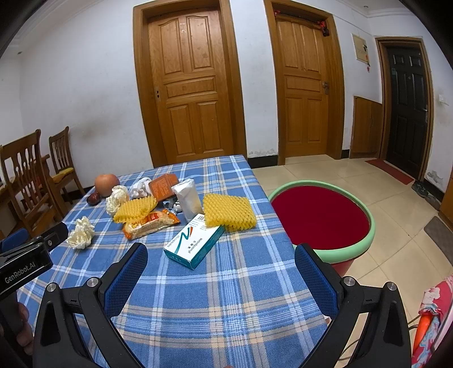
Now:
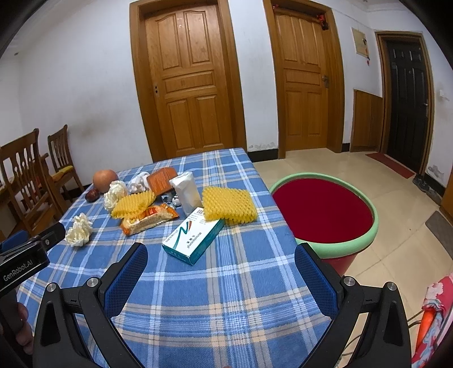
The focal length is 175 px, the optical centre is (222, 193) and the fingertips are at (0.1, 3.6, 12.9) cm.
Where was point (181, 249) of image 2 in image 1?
[182, 254]
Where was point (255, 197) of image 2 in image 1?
[255, 205]
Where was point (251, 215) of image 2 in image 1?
[251, 222]
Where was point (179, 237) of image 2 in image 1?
[180, 242]
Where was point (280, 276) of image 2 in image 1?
[277, 281]
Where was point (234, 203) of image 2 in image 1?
[233, 210]
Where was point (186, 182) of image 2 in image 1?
[187, 189]
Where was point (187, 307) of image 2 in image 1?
[188, 310]
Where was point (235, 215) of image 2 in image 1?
[234, 222]
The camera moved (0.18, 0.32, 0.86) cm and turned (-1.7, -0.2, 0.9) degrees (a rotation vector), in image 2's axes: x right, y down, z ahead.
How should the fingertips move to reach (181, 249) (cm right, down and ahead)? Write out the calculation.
Match in image 1: (182, 254)
Lens distortion: small
Without the rotation = (182, 254) rotated by (1.7, 0.2, -0.9) degrees = (184, 249)
Shift in x = 184 − 181 = 3 px, too small to triangulate
Depth ≈ 20.5 cm
Right of the camera ≈ -5.2 cm
Down from the camera ≈ 6.9 cm
From the fingertips = (right, down, depth) − fingertips = (-5.2, 6.9, 20.5) − (0.1, 3.6, 12.9) = (-5.3, 3.3, 7.6) cm
Between the fingers? no
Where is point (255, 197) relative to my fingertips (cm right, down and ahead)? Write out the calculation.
Match in image 1: (255, 205)
Lens distortion: small
Without the rotation = (255, 205) rotated by (1.7, 0.2, -0.9) degrees = (256, 199)
Shift in y = 199 − 197 = 2 px, too small to triangulate
Depth ≈ 31.2 cm
Right of the camera = (x − centre x) × depth ÷ focal length = (255 − 222) × 31.2 ÷ 175 = 5.9 cm
Down from the camera = (y − centre y) × depth ÷ focal length = (197 − 193) × 31.2 ÷ 175 = 0.7 cm
From the fingertips = (right, down, depth) − fingertips = (5.9, 0.7, 31.2) − (0.1, 3.6, 12.9) = (5.8, -2.9, 18.3) cm
Between the fingers? no
